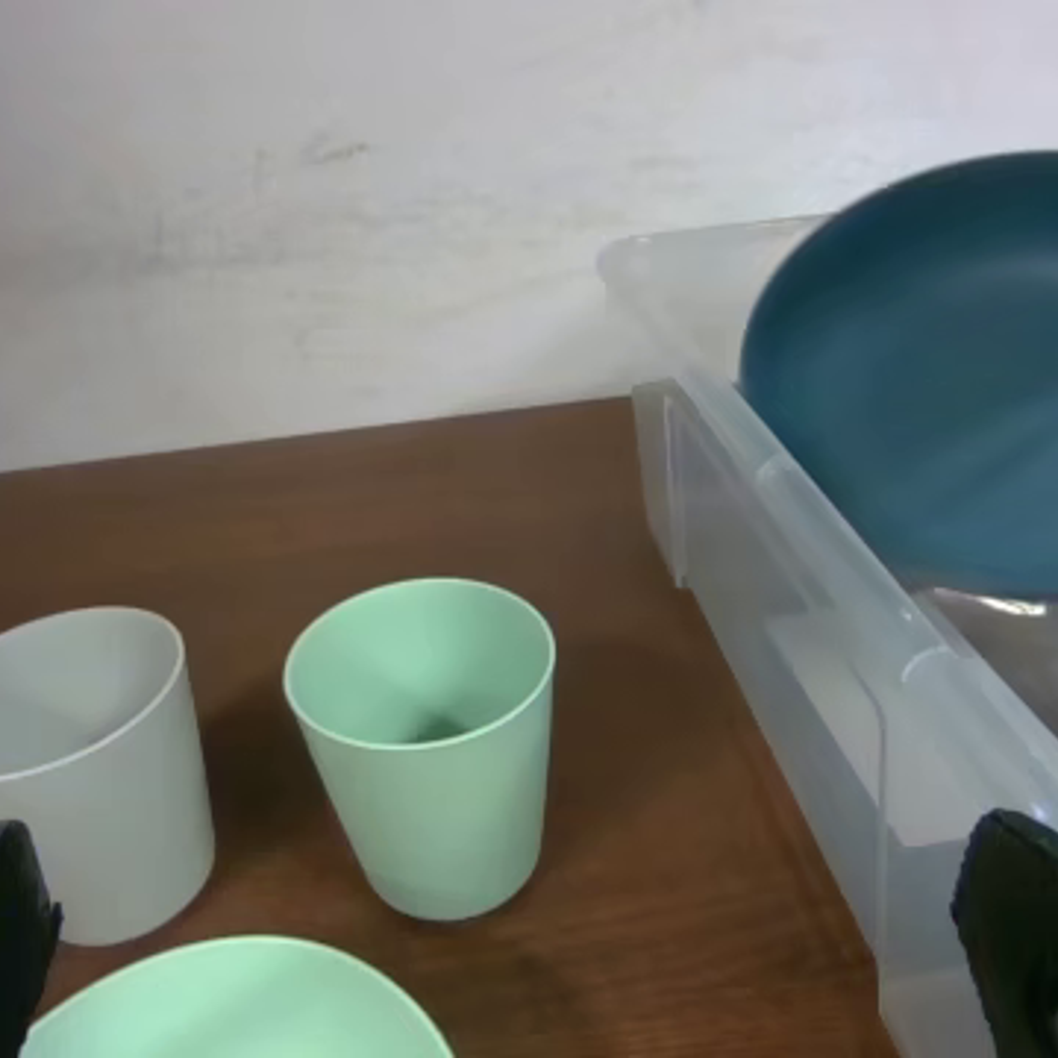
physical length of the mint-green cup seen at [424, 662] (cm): 10.1
